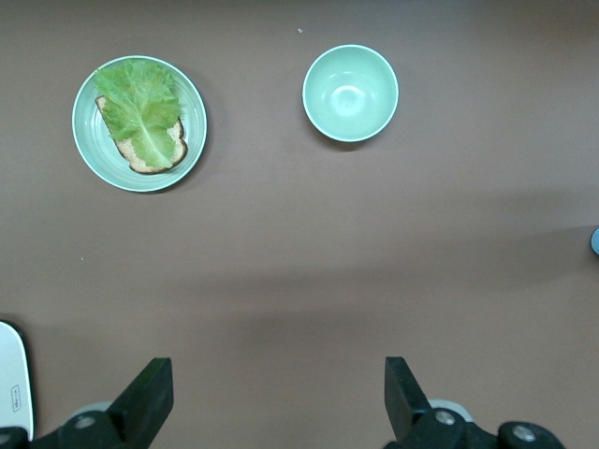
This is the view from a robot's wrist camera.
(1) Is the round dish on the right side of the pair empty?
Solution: Yes, it's empty.
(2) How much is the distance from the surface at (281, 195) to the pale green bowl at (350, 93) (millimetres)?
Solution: 189
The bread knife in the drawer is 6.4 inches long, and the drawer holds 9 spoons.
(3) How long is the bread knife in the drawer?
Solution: The bread knife is 6.4 inches long.
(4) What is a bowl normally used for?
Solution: A bowl is normally used for holding or serving food such as soup or cereal.
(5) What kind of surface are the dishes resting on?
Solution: They are resting on a plain, smooth, brownish-grey surface.
